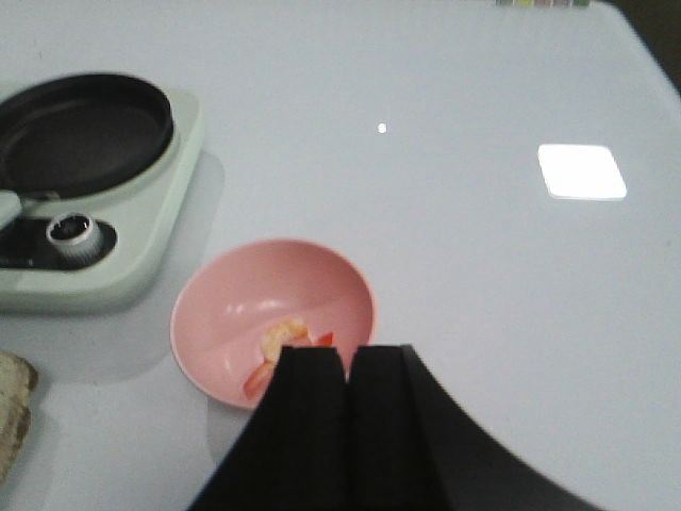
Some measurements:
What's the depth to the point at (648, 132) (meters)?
Estimated at 0.570 meters.
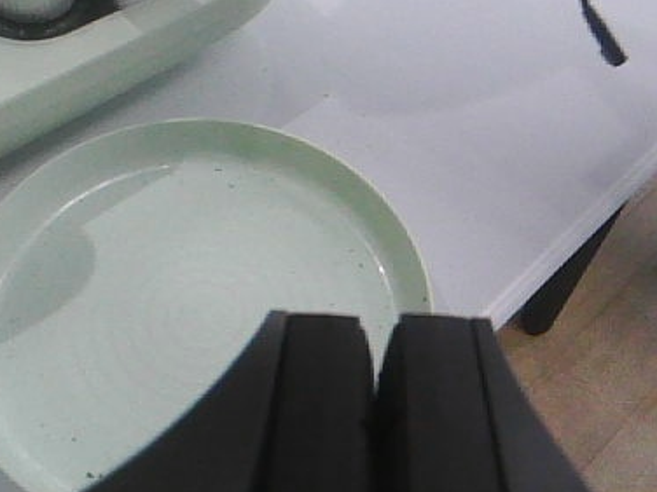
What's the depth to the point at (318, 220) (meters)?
Estimated at 0.394 meters.
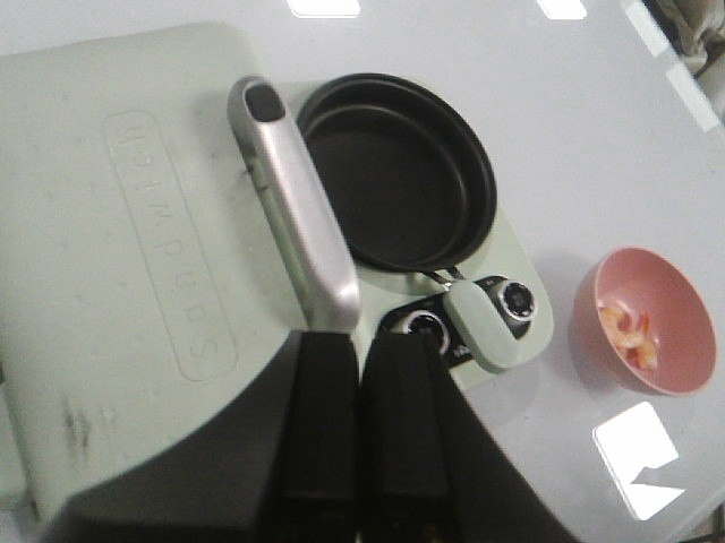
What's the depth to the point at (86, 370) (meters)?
Estimated at 0.248 meters.
